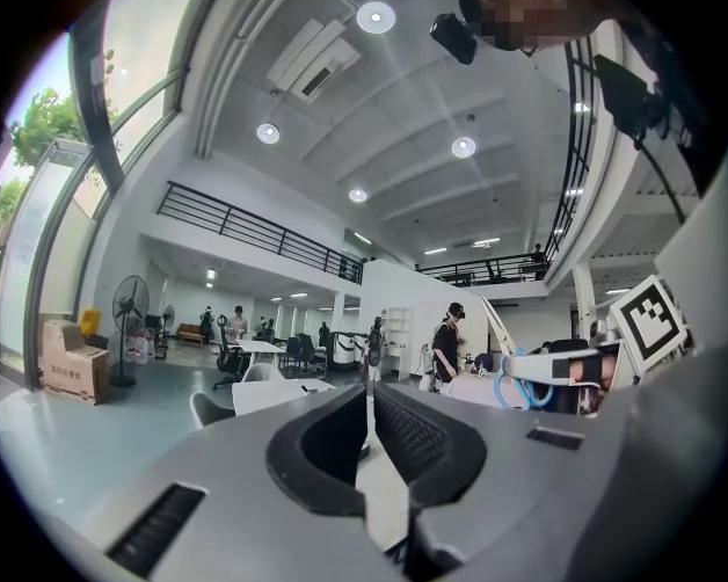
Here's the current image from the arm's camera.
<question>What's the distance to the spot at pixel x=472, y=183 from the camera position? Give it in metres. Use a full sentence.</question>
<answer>From where the picture was taken, the spot at pixel x=472, y=183 is about 4.42 meters away.</answer>
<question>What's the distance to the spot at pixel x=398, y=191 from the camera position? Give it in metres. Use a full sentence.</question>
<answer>From where the picture was taken, the spot at pixel x=398, y=191 is about 5.33 meters away.</answer>
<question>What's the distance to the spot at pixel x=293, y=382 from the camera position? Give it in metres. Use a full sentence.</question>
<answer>From where the picture was taken, the spot at pixel x=293, y=382 is about 1.09 meters away.</answer>
